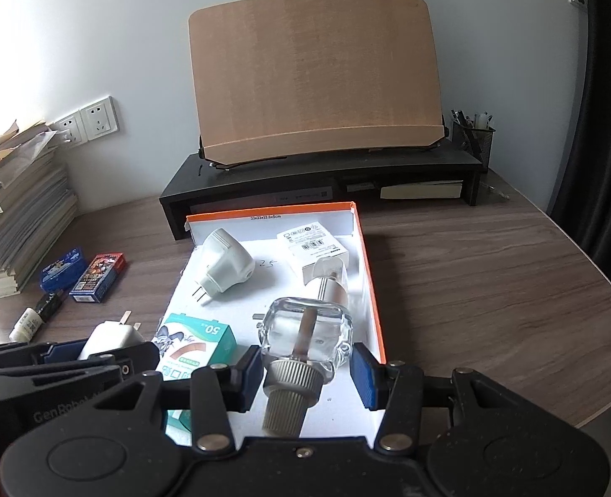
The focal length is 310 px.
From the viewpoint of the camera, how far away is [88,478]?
34mm

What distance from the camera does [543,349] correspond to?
0.781 ft

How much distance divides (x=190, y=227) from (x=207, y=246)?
105 millimetres

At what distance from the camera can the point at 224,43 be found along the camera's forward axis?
15.84 inches

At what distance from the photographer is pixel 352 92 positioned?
1.449 ft

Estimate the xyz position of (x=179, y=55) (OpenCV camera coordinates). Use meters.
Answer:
(-0.239, -0.377, 0.484)

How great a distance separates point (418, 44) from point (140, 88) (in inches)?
20.50

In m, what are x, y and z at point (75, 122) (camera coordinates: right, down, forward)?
(-0.503, -0.292, 0.512)

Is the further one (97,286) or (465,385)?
(97,286)

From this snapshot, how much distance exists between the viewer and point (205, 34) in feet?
1.29

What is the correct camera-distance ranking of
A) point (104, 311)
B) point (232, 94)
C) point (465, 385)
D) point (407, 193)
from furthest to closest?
point (407, 193), point (232, 94), point (104, 311), point (465, 385)

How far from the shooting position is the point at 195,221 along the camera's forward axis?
1.369 ft

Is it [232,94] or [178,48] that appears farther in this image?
[178,48]

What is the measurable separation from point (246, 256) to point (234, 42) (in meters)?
0.34

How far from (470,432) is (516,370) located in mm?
251

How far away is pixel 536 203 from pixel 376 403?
36.37 inches

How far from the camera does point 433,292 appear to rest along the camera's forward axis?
32.3 cm

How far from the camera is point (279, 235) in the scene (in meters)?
0.39

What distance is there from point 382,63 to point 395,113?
0.09 m

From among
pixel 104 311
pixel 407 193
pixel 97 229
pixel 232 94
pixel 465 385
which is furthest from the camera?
pixel 97 229

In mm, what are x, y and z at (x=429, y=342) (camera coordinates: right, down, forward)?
(118, 87, 271)

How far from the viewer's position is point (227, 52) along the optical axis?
408 mm

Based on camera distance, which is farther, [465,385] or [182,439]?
[182,439]
